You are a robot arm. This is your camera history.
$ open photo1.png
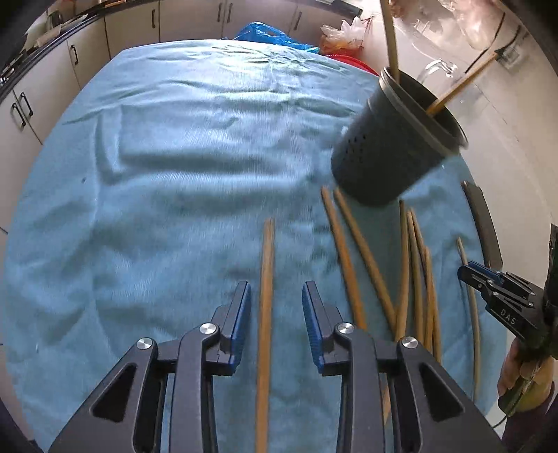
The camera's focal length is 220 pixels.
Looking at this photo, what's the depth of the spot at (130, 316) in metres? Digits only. 0.102
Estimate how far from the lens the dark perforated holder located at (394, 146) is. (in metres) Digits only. 0.118
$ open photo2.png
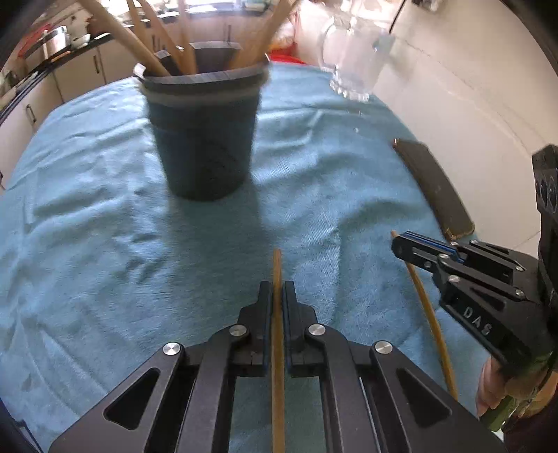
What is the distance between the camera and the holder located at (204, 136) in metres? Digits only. 0.107
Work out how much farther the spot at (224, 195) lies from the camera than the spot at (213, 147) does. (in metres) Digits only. 0.046
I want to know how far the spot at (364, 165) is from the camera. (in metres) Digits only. 0.217
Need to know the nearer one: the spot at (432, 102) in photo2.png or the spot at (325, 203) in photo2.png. spot at (325, 203) in photo2.png
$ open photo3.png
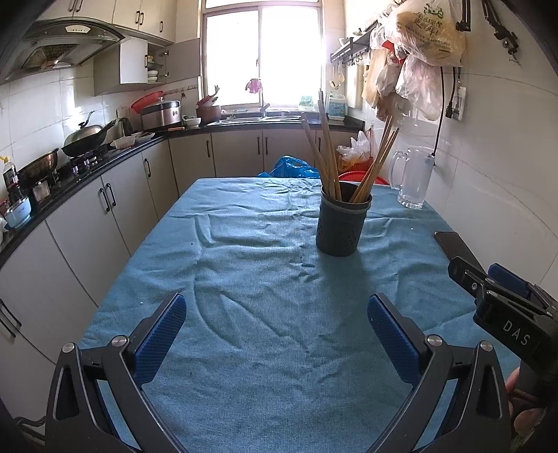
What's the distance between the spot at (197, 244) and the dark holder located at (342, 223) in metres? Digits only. 0.248
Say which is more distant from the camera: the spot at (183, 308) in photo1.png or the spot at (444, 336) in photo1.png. spot at (444, 336) in photo1.png
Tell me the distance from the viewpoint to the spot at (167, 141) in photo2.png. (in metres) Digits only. 0.108
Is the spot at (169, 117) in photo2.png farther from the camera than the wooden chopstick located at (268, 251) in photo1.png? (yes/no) no
